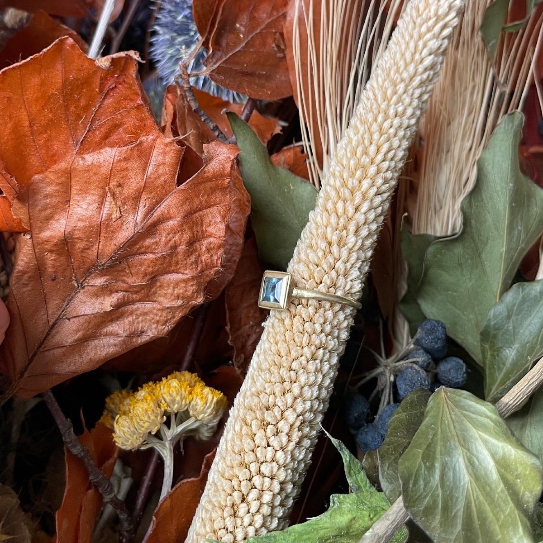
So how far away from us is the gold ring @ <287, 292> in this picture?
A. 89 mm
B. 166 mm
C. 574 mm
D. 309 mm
B
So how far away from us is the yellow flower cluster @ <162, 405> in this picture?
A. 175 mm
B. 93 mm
A
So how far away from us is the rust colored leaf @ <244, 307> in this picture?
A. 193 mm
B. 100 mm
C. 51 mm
A
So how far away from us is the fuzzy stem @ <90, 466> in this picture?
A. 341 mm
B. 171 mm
B
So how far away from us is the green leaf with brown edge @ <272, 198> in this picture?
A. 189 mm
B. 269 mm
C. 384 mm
A
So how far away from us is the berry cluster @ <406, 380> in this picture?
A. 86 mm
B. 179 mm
B
